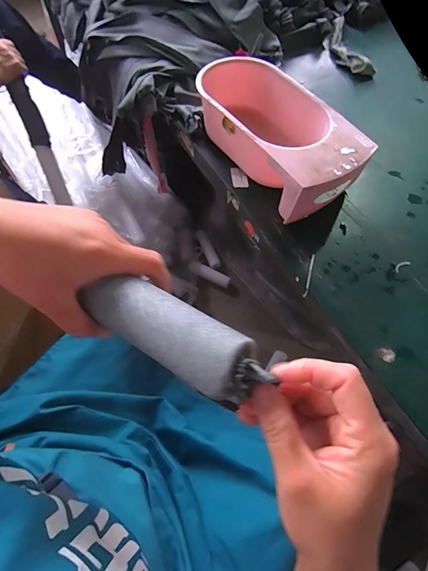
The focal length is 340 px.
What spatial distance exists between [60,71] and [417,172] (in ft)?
3.347

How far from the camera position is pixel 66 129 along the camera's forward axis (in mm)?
1253

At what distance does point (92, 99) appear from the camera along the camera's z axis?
900 millimetres

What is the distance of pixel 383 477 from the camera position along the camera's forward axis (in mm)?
177

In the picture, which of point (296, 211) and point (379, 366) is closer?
point (379, 366)

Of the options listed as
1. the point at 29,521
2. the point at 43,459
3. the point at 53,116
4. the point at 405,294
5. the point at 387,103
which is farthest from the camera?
the point at 53,116

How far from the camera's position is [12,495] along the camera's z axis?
0.644 feet

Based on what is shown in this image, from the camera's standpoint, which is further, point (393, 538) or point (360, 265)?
point (393, 538)

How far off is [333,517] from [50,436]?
37.1 centimetres

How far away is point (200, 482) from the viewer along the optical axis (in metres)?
0.481

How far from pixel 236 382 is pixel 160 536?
276 millimetres

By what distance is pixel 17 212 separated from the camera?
215mm

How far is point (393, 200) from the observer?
544 mm

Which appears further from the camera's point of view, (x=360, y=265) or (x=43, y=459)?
(x=360, y=265)

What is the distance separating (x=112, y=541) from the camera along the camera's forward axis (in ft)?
0.755

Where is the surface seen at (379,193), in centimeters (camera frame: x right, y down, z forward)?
(27.2, -15.1, 54.9)

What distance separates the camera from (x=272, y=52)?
67.9 cm

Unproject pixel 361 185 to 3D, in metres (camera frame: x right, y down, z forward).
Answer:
(0.243, -0.165, 0.553)

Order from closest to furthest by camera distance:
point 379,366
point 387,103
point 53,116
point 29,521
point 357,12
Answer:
point 29,521 → point 379,366 → point 387,103 → point 357,12 → point 53,116

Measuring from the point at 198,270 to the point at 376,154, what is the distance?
775 mm

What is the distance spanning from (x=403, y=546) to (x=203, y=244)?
1.088 m

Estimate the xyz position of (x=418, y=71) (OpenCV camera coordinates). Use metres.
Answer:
(0.433, -0.454, 0.712)

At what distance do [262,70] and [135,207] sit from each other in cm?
71.0
